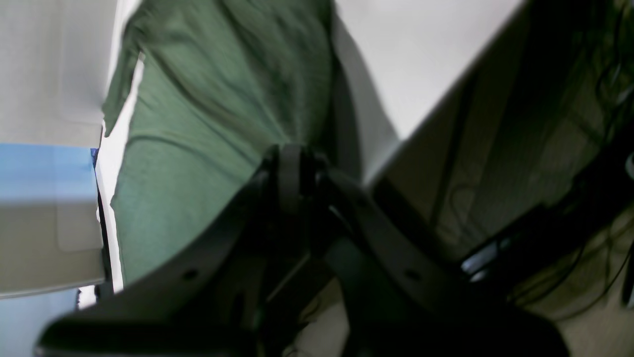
1. Depth reading at the spot at pixel x=36, y=128?
[A] 1.38m
[B] 0.71m
B
2. Find the depth of the spot at pixel x=69, y=233.
[A] 0.75m
[B] 1.44m
[C] 2.76m
A
3. Less than 1m between the lens and the spot at pixel x=93, y=261?
[A] No
[B] Yes
B
4. Compute the depth of the spot at pixel x=42, y=19 in camera coordinates.
[A] 1.21m
[B] 0.57m
B
5. What depth does the camera see the spot at pixel x=87, y=16 at?
[A] 0.60m
[B] 4.41m
[C] 2.26m
[D] 1.16m
A
